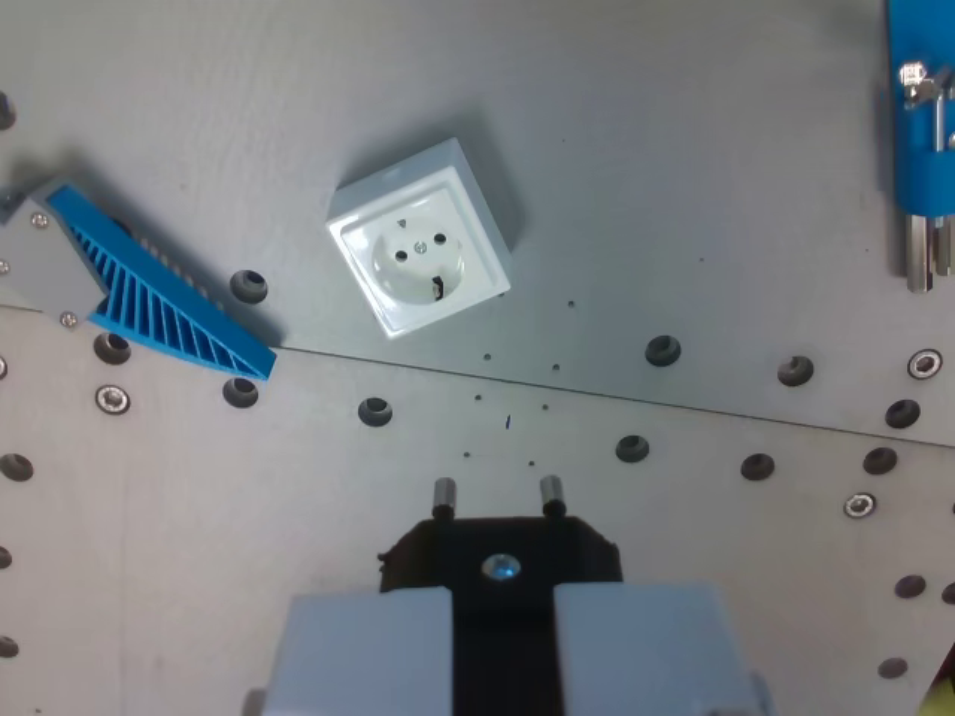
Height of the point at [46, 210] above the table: 3.3 centimeters.
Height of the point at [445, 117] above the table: 0.0 centimeters.
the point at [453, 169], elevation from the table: 4.6 centimeters.
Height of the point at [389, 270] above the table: 4.1 centimeters.
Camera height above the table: 41.1 centimeters.
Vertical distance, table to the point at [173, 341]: 2.8 centimeters.
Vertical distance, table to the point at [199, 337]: 2.5 centimeters.
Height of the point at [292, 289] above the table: 0.0 centimeters.
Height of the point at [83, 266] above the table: 3.4 centimeters.
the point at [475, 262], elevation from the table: 5.1 centimeters.
